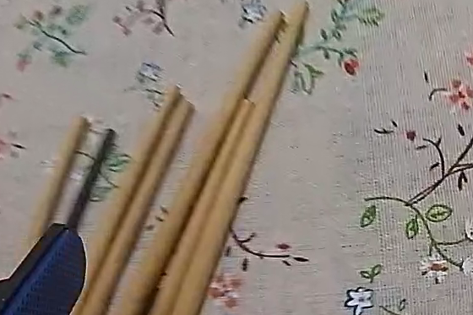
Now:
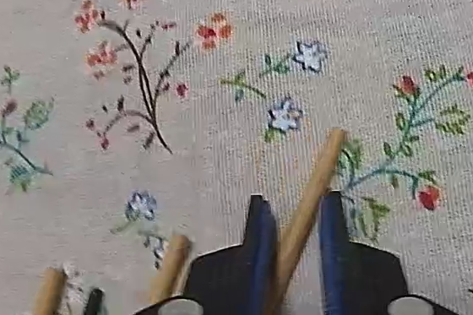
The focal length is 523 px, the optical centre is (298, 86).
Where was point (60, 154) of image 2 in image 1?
[92, 41]
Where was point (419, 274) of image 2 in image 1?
[339, 116]
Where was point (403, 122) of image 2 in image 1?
[335, 17]
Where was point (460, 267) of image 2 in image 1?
[369, 113]
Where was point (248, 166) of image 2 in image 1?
[226, 43]
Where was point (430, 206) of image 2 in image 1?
[351, 72]
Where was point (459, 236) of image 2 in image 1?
[370, 93]
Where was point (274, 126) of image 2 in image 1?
[246, 17]
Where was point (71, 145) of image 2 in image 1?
[101, 34]
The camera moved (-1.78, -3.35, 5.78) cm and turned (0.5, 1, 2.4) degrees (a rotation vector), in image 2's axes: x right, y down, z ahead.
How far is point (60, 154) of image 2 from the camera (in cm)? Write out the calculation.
Match in image 1: (92, 41)
Lens distortion: too large to triangulate
Depth ≈ 14.2 cm
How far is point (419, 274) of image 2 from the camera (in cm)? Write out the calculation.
Match in image 1: (339, 116)
Lens distortion: too large to triangulate
Depth ≈ 11.6 cm
